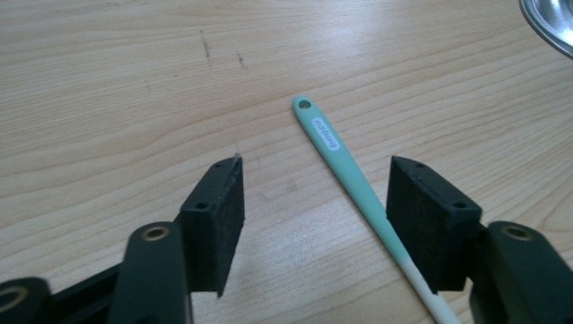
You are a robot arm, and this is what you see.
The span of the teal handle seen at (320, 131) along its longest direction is 4.3 inches.
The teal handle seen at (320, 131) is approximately 0.5 inches in width.
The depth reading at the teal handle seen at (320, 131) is 6.6 inches.
